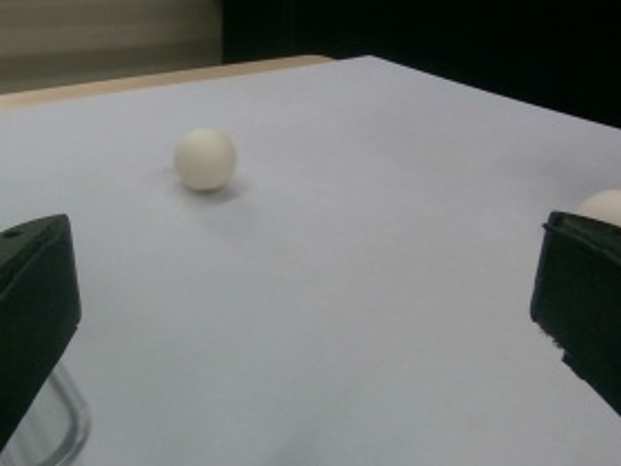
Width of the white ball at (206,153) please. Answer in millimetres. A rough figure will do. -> roughly 37 mm
